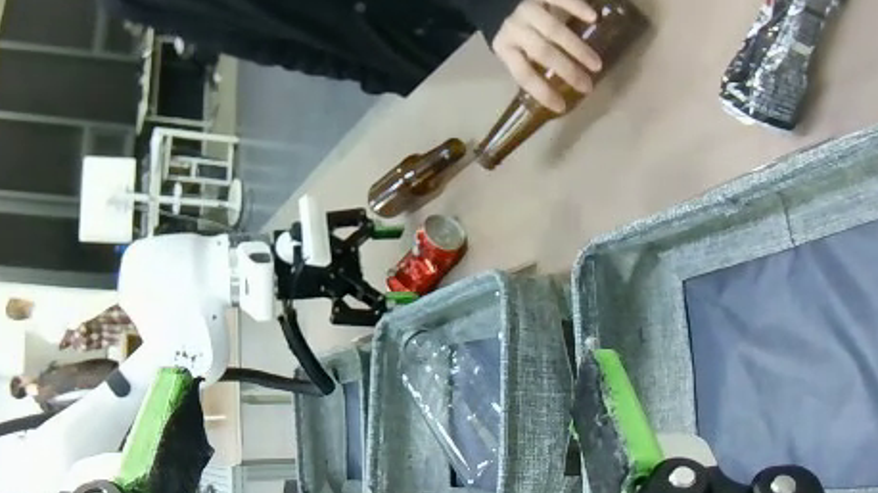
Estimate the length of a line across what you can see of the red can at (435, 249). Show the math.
Actual size ≈ 10.5 cm
Edges: (408, 290), (456, 220)
Apparent size = sqrt((456 - 408)^2 + (290 - 220)^2) = 85 px
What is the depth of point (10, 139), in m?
5.457
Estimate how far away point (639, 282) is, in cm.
50.3
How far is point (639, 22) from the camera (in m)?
0.548
